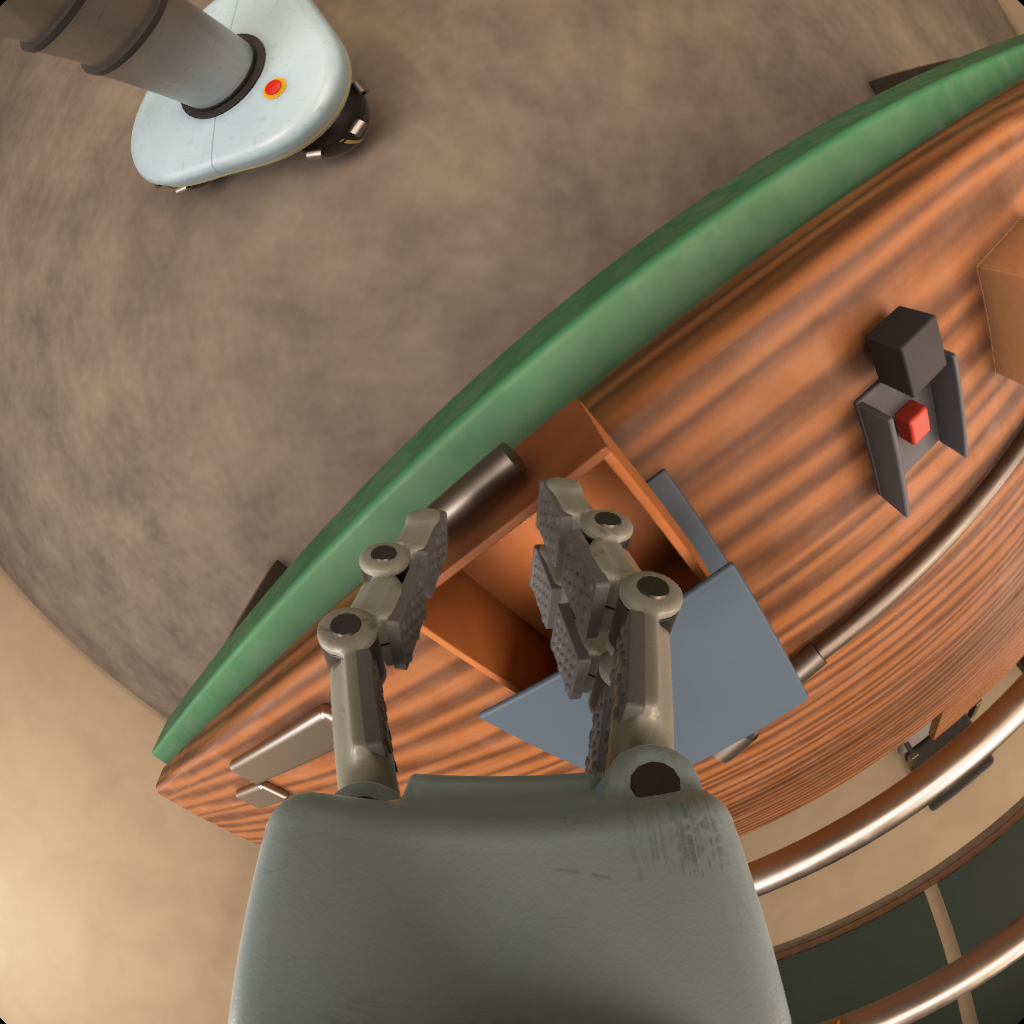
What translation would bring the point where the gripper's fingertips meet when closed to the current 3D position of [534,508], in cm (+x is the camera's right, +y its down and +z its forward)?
(1.5, -1.3, 1.3)

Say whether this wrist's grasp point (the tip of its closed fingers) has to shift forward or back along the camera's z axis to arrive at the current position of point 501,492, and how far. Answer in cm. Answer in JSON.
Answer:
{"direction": "forward", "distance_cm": 3.2}

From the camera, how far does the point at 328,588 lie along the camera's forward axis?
0.372m

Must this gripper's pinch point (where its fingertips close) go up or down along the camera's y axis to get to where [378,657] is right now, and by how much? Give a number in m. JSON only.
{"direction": "down", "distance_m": 0.024}

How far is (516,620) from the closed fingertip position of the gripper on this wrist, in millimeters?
128

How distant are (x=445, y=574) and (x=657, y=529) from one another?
0.128 meters

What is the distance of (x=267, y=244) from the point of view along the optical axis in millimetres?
777

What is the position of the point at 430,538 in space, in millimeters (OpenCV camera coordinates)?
(-25, 8, 131)

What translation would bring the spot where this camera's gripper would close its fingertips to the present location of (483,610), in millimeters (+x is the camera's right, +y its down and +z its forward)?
(-9, 44, 93)

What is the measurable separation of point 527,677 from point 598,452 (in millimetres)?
139

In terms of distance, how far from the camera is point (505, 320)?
36.06 inches

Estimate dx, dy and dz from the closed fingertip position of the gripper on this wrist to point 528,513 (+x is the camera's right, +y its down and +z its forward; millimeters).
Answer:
(13, -11, 14)

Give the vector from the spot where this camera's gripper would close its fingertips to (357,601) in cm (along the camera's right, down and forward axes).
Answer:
(-3.4, 1.2, -3.7)

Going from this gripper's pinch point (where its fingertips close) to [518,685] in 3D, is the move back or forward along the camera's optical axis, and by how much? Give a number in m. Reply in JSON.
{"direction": "forward", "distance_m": 0.071}

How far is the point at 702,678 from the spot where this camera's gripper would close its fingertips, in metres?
0.132

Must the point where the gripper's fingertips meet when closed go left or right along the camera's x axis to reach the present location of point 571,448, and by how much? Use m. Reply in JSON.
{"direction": "right", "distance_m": 0.030}

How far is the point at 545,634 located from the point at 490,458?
0.151 meters

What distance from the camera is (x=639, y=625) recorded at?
84mm

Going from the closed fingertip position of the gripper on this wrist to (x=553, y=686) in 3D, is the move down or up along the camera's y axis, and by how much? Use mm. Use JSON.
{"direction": "down", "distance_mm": 68}

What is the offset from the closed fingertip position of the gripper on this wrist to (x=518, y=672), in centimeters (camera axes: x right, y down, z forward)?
(1.0, 7.6, 7.9)
